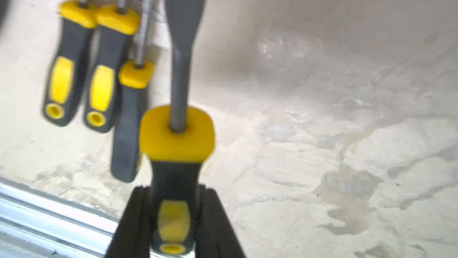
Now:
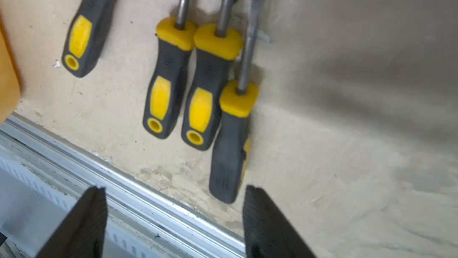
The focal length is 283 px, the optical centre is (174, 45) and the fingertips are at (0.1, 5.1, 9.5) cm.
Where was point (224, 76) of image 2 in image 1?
[124, 54]
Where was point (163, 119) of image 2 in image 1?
[64, 102]
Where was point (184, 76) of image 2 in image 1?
[86, 58]
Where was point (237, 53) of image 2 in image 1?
[136, 29]
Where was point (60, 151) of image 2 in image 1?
out of view
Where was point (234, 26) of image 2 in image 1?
[132, 7]
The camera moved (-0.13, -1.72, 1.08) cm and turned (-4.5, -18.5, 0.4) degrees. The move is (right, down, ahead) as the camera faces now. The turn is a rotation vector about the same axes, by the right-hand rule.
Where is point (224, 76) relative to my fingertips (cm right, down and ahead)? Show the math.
Match in image 1: (124, 54)
Lens distortion: small
With the camera's turn undone = (124, 54) rotated by (4.5, 18.5, -0.4) degrees = (216, 32)
Shift in y = 32 - 76 = -44 px
Pixels from centre = 32 - 45 = -13 px
Depth = (focal length · move down - pixels from centre · move ahead) / shift = (283 · (-1.72) - (-13) · 1.08) / (-44) = (-486.76 - (-14.04)) / (-44) = -472.72 / (-44) = 10.7 cm
Right of the camera = (x - centre x) · depth / focal length = (224 - 174) · 10.7 / 283 = 1.9 cm
Down from the camera = (y - centre y) · depth / focal length = (76 - 45) · 10.7 / 283 = 1.2 cm
From the fingertips = (right, down, depth) - fingertips = (1.9, 1.2, 10.7) - (0.1, 5.1, 9.5) = (1.8, -3.9, 1.2) cm
If I closed now, would that point be between the fingertips? no
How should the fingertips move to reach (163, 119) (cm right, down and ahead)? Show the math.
Match in image 1: (64, 102)
Lens distortion: small
With the camera's turn undone = (64, 102) rotated by (4.5, 18.5, -0.4) degrees = (161, 76)
Shift in y = 76 - 119 = -43 px
Pixels from centre = 76 - 45 = 31 px
Depth = (focal length · move down - pixels from centre · move ahead) / shift = (283 · (-1.72) - 31 · 1.08) / (-43) = (-486.76 - 33.48) / (-43) = -520.24 / (-43) = 12.1 cm
Right of the camera ≈ -0.5 cm
Down from the camera ≈ 2.9 cm
From the fingertips = (right, down, depth) - fingertips = (-0.5, 2.9, 12.1) - (0.1, 5.1, 9.5) = (-0.6, -2.2, 2.6) cm
If I closed now, would that point be between the fingertips? no
